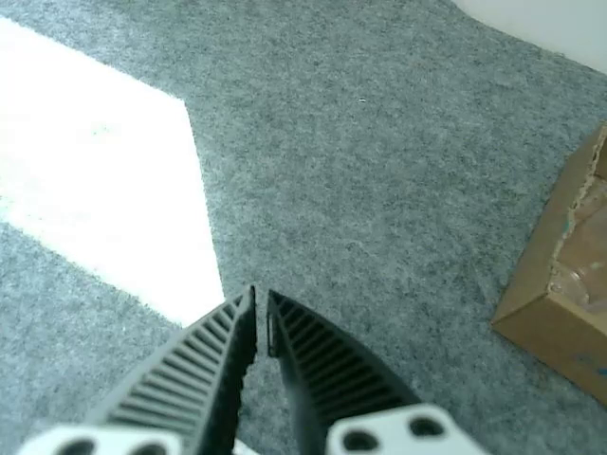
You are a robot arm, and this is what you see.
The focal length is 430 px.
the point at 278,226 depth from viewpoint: 26 cm
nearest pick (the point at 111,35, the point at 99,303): the point at 99,303
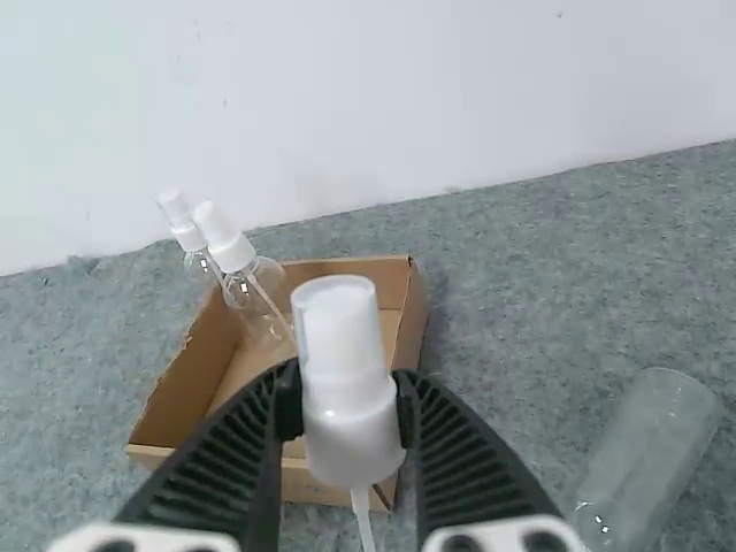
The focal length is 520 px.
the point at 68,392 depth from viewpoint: 55 cm
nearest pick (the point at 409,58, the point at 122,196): the point at 409,58
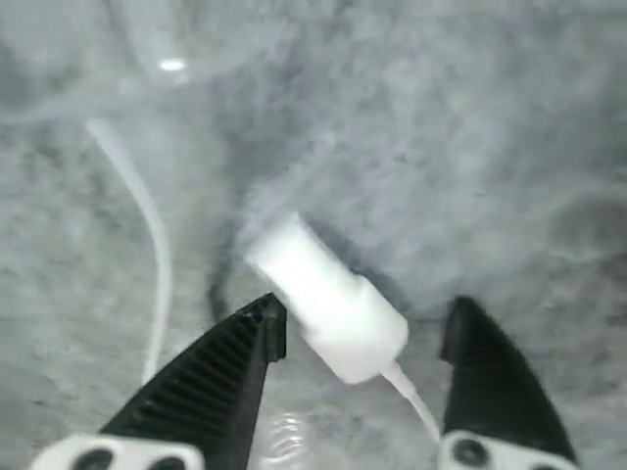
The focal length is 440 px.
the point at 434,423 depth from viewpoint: 14 cm
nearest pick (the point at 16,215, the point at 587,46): the point at 587,46
